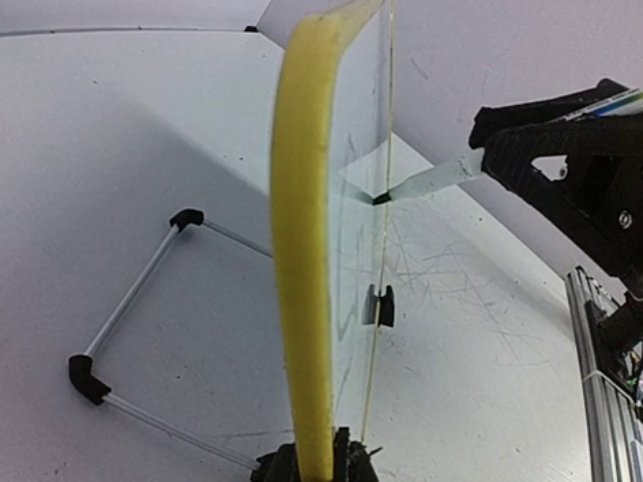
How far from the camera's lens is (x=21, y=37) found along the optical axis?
36.3cm

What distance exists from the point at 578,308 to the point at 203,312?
2.012ft

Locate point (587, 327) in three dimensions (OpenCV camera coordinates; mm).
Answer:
(393, 131, 602)

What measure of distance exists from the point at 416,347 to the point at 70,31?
514mm

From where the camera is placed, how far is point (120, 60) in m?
0.442

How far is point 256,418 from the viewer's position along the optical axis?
0.240m

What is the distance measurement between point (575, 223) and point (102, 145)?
1.069 feet

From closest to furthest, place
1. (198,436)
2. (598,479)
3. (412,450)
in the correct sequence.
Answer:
1. (198,436)
2. (412,450)
3. (598,479)

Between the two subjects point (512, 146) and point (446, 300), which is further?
point (446, 300)

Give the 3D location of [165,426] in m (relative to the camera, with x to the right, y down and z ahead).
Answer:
(-0.076, 0.091, 0.206)

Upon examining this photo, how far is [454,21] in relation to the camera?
699 mm

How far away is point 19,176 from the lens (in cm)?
25.9

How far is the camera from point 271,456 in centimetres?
22.4

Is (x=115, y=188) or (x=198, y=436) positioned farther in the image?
(x=115, y=188)

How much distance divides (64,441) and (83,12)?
19.27 inches

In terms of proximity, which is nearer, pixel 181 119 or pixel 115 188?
pixel 115 188

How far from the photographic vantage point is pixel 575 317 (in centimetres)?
62.7

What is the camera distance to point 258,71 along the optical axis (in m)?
0.640

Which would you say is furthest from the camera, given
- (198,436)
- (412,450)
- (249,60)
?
(249,60)

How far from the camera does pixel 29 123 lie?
296 mm

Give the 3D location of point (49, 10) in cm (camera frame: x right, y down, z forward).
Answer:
(-30.4, -25.3, 41.0)

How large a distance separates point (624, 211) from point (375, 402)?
203 mm

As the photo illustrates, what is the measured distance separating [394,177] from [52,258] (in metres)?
0.472
